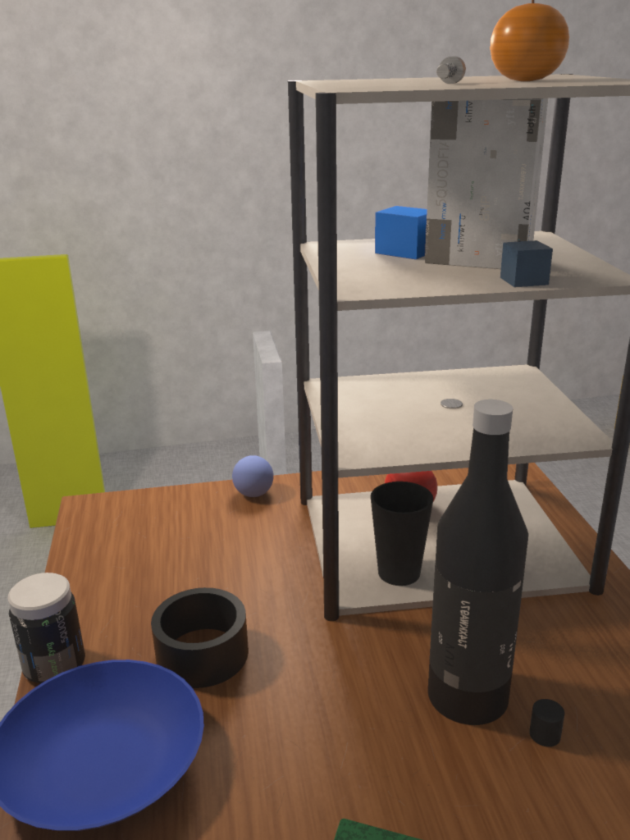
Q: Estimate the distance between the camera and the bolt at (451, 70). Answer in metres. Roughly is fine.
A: 0.69 meters
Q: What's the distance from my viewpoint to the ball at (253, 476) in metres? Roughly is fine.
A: 1.04 meters
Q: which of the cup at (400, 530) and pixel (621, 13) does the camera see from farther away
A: pixel (621, 13)
